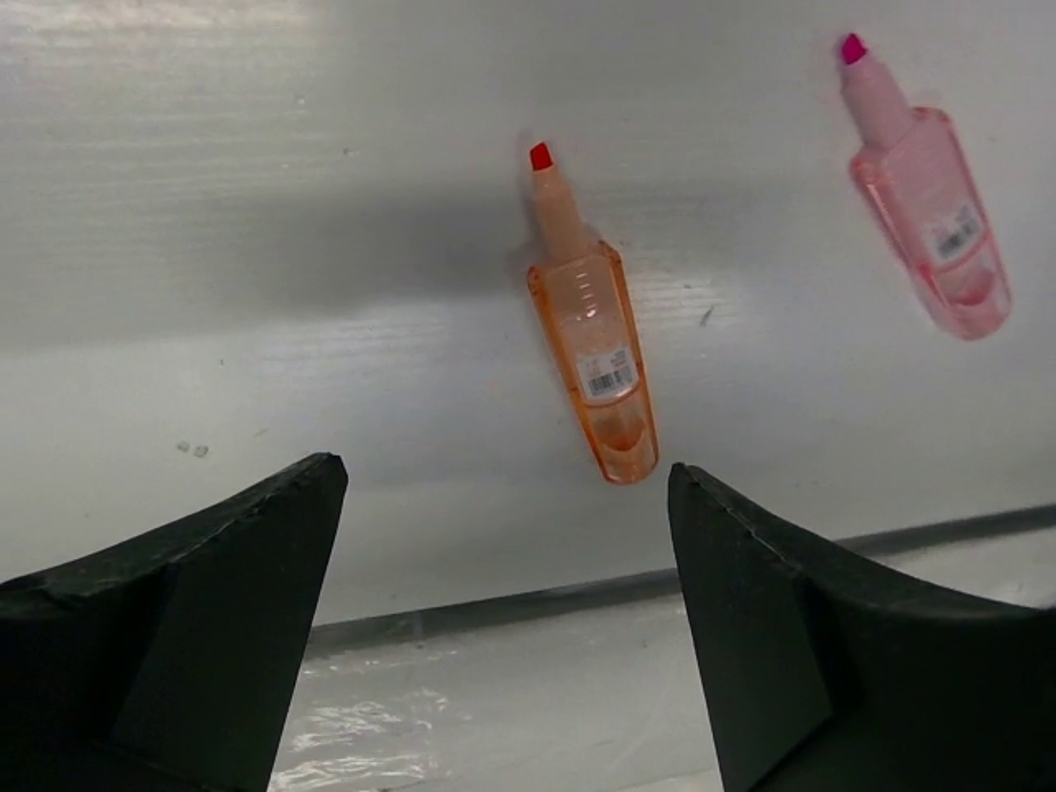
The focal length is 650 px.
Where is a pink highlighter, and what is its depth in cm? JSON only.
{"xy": [911, 172], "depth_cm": 18.2}
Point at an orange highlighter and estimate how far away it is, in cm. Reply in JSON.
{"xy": [578, 287], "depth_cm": 18.1}
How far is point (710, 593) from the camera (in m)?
0.115
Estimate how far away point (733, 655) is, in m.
0.101
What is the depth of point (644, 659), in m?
0.279
